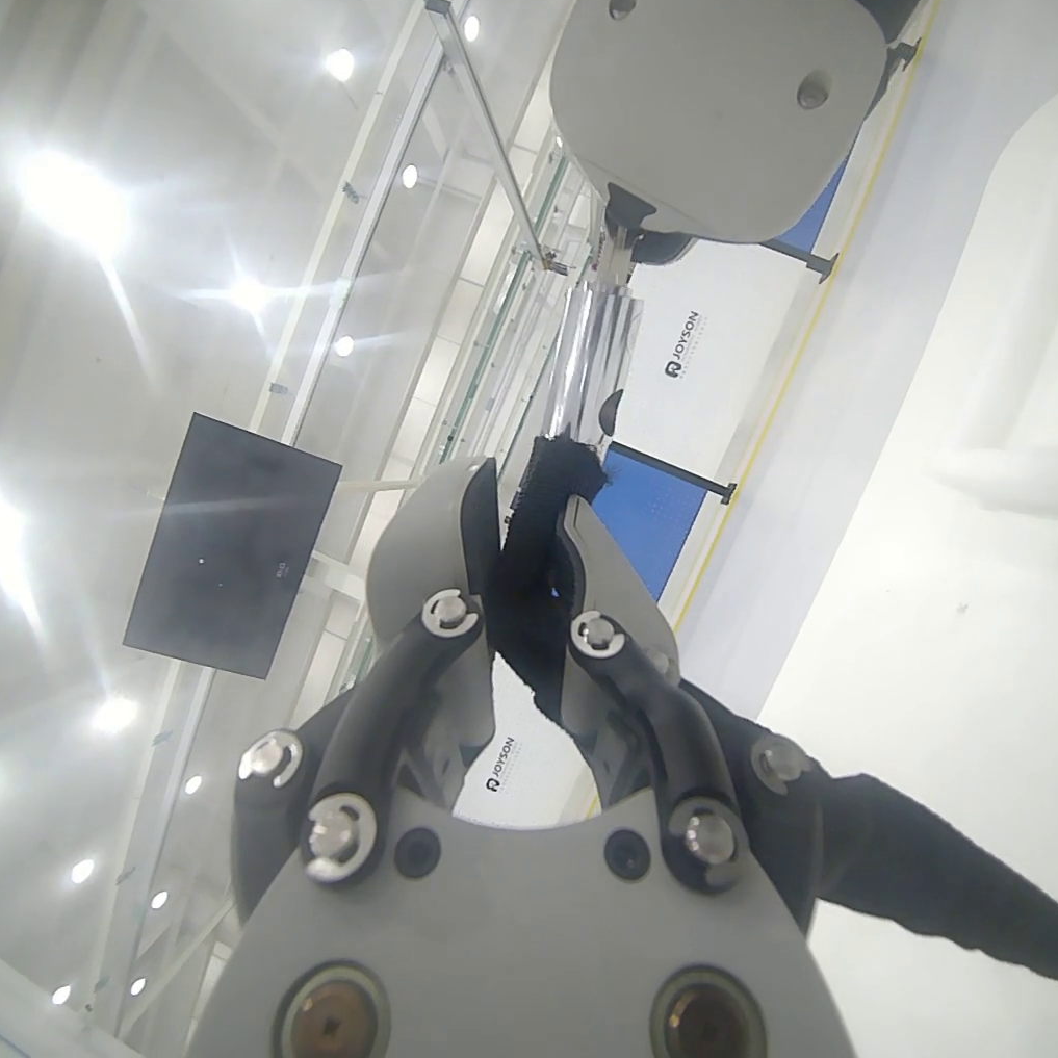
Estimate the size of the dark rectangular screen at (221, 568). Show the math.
True size ≈ 148.7 cm
Edge pixels: (188, 662), (268, 439)
Size in the image = sqrt((268 - 188)^2 + (662 - 439)^2) = 237 px
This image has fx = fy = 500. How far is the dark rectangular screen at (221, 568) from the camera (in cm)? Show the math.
Distance from the camera = focal length * true size / size in the image = 500 * 148.7 / 237 = 313.7 cm
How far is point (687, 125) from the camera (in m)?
0.088
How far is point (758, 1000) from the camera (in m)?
0.048
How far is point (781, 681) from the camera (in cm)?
49.3
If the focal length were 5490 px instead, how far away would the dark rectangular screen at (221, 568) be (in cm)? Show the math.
Distance from the camera = focal length * true size / size in the image = 5490 * 148.7 / 237 = 3444.6 cm
